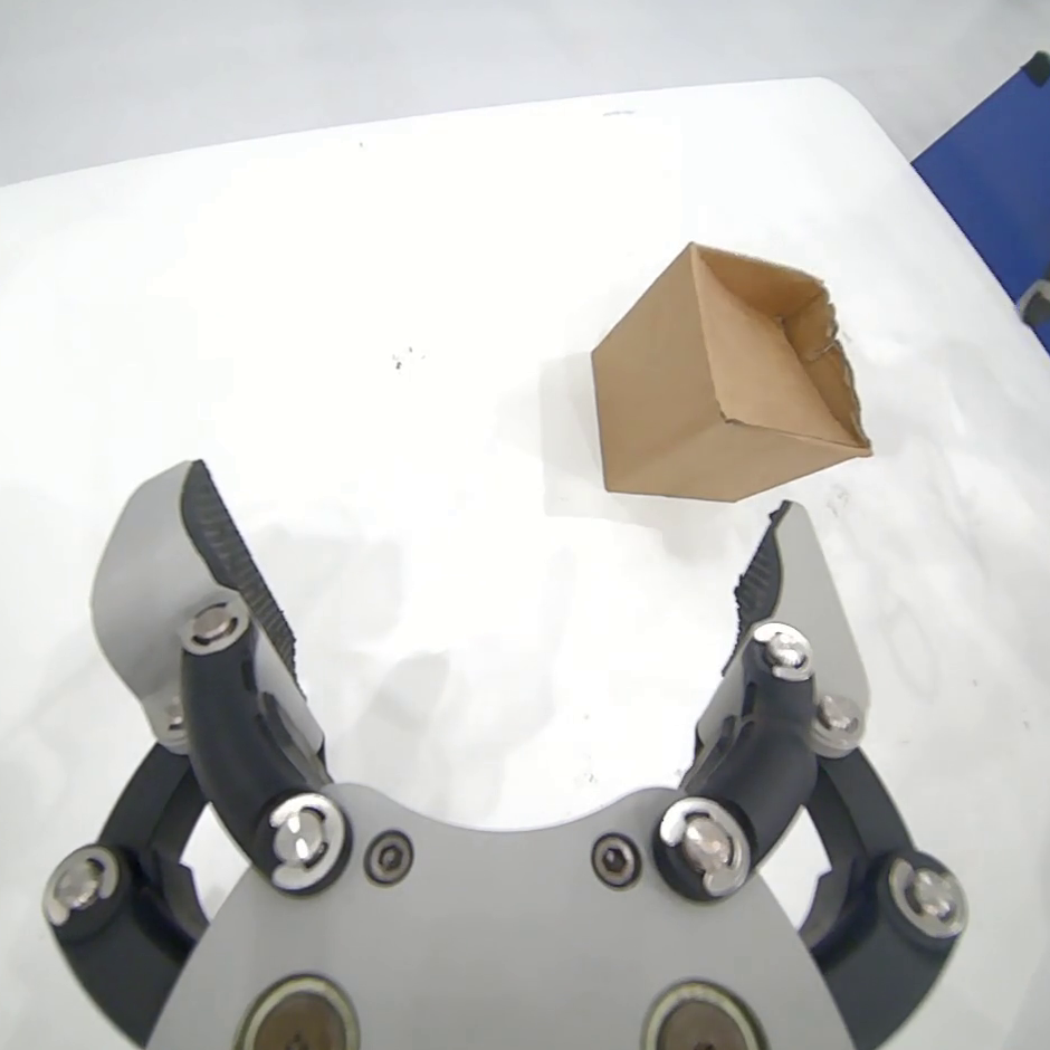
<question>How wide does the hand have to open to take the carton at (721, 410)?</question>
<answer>11.2 centimeters</answer>
